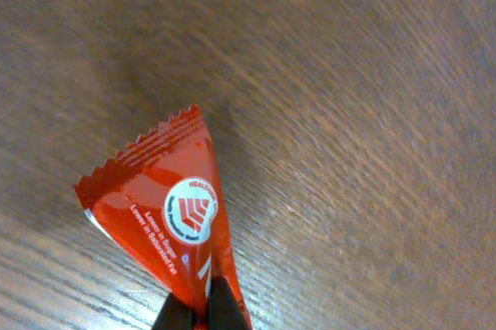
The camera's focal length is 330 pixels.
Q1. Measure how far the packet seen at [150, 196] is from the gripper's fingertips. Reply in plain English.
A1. Around 0.041 metres, I'd say.

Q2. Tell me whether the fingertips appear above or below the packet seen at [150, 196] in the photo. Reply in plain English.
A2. The fingertips appear below the packet seen at [150, 196] in the photo.

